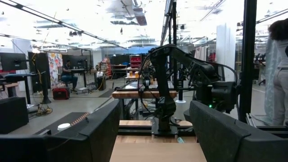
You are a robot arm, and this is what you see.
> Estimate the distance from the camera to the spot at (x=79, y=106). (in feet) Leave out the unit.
12.8
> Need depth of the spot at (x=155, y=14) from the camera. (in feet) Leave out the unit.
14.8
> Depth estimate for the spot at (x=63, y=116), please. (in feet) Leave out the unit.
10.8
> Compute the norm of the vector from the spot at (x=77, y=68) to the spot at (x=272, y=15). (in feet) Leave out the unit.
20.7
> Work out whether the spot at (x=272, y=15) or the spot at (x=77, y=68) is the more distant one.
spot at (x=77, y=68)
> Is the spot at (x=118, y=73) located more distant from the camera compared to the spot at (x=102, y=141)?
yes
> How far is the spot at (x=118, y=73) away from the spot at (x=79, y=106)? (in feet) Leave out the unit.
7.2
